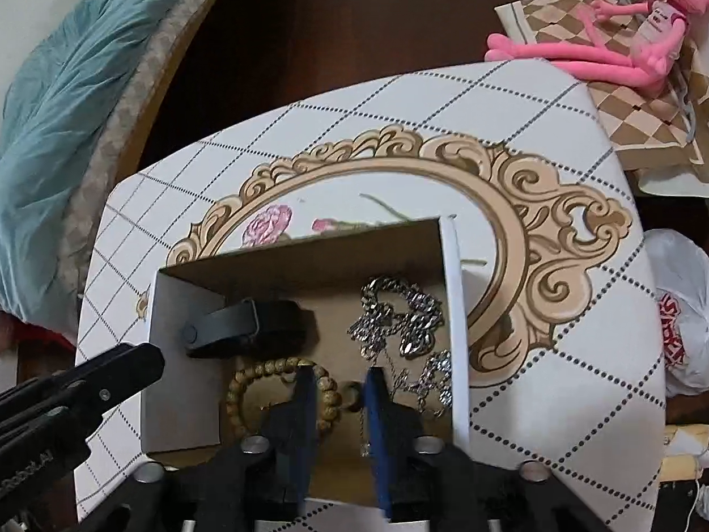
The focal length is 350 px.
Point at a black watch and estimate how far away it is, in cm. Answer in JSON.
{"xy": [252, 332], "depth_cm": 19.2}
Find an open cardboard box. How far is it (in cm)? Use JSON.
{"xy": [178, 374], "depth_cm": 20.8}
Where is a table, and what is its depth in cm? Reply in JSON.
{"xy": [569, 357], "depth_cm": 16.3}
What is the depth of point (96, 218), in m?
0.502
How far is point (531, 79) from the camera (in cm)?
21.0
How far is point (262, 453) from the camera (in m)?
0.077
